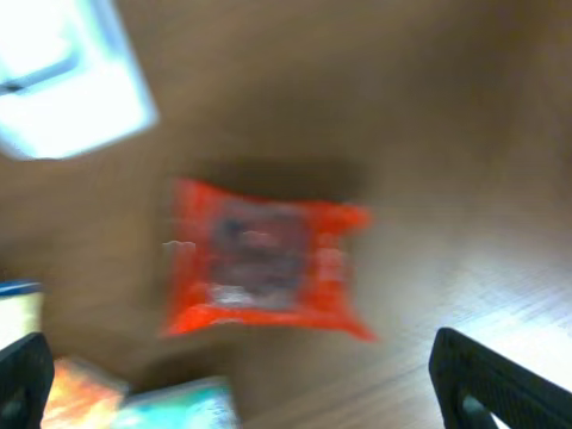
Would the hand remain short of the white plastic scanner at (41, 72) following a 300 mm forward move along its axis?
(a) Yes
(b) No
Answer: b
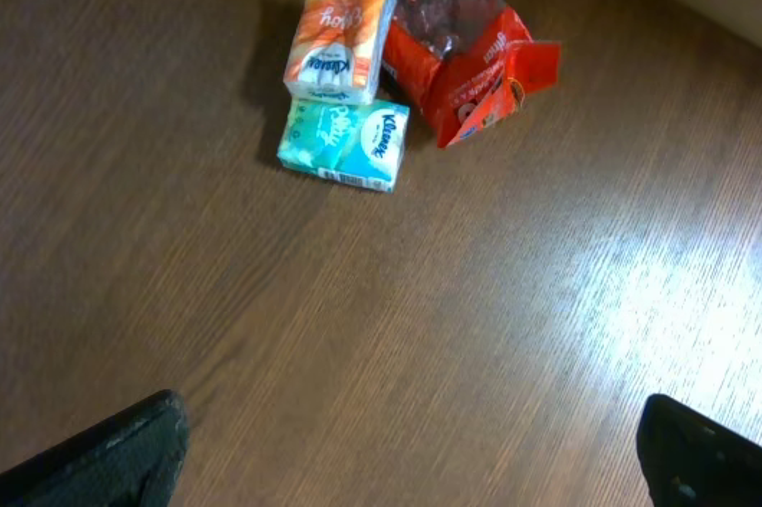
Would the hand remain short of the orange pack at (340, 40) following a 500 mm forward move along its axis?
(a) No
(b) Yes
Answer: a
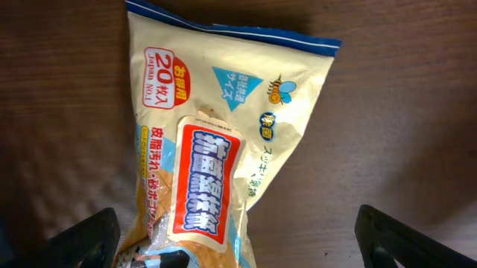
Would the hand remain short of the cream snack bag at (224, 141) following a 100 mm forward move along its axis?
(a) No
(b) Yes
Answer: a
